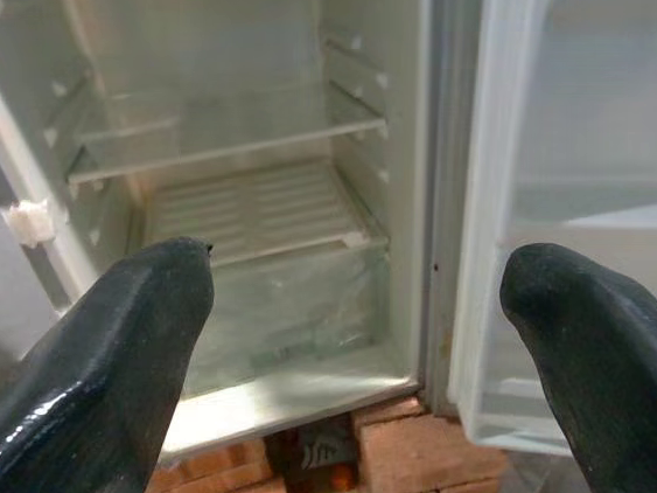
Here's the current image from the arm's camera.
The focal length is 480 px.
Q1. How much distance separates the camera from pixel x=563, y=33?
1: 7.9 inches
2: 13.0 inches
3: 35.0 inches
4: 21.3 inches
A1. 2: 13.0 inches

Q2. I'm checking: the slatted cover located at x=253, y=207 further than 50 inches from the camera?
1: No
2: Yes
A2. 1: No

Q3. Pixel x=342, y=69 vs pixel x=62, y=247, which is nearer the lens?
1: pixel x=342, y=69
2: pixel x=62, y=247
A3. 2: pixel x=62, y=247

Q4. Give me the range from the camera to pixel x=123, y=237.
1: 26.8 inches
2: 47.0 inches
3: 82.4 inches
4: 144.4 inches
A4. 1: 26.8 inches

